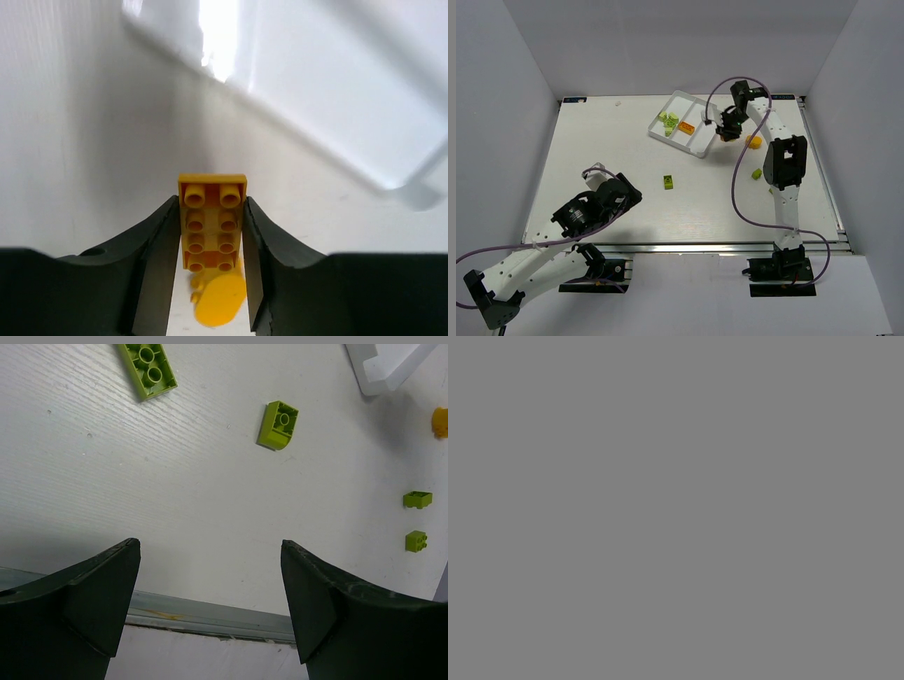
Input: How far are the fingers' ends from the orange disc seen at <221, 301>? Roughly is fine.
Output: 5 in
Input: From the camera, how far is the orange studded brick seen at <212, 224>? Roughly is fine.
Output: 6 in
